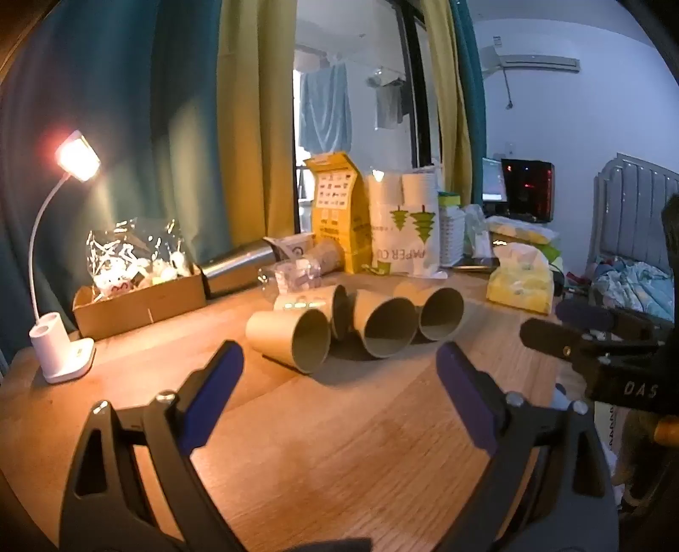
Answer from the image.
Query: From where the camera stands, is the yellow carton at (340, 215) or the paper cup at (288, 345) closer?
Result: the paper cup
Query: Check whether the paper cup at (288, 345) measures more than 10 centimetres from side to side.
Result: nope
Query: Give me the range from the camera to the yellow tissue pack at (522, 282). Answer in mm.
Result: around 347 millimetres
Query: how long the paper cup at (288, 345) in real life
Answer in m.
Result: around 0.093 metres
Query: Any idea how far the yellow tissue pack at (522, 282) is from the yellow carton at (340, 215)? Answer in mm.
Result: around 376 millimetres
